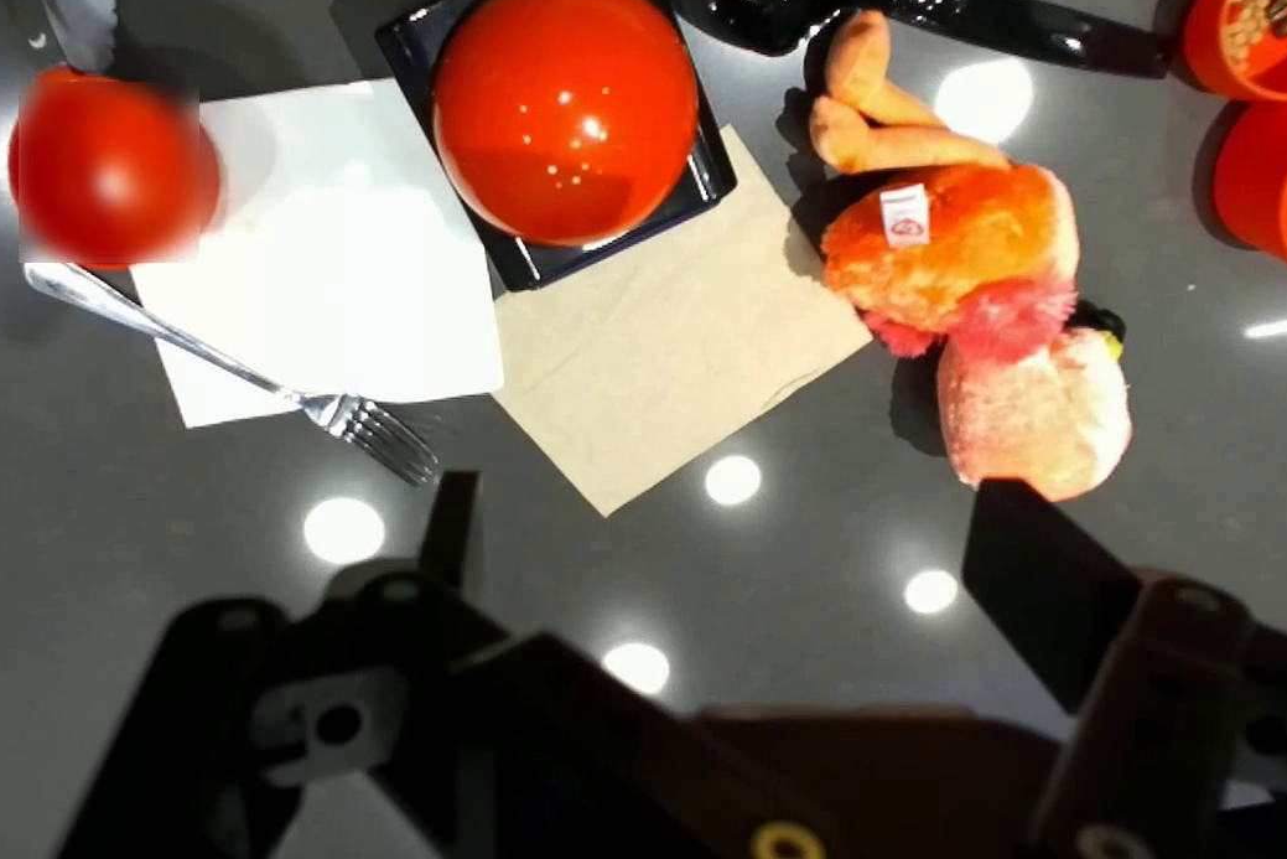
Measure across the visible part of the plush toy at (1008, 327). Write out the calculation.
Actual size ≈ 21.4 cm
Endpoints: (828, 64), (1109, 473)
Size in pixels = √((1109 − 828)² + (473 − 64)²) = 496 px
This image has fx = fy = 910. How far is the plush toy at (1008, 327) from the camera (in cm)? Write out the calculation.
Distance = focal length × actual size ÷ size in pixels = 910 × 21.4 ÷ 496 = 39.3 cm
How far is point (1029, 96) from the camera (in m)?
0.396
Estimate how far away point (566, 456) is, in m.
0.468
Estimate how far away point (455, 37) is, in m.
0.297
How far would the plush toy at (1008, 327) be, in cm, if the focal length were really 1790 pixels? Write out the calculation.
Distance = focal length × actual size ÷ size in pixels = 1790 × 21.4 ÷ 496 = 77.2 cm
